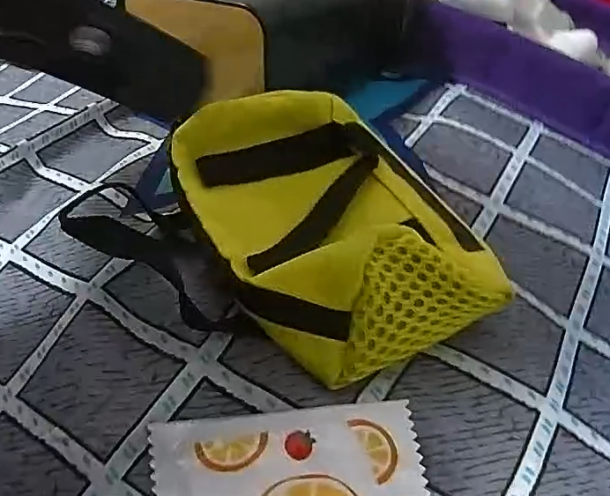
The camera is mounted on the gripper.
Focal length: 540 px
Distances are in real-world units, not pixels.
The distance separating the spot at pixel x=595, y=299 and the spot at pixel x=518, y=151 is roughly 8.3 centimetres.
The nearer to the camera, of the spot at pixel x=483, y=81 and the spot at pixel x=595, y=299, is the spot at pixel x=595, y=299.
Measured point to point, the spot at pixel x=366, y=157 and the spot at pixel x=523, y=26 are 18.2 centimetres apart.
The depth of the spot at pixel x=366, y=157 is 17.6 centimetres.
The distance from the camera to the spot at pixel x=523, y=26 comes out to 28.2 centimetres.
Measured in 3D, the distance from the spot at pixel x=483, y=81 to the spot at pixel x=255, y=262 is 18.3 centimetres.
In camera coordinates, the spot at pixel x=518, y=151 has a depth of 22.4 centimetres.
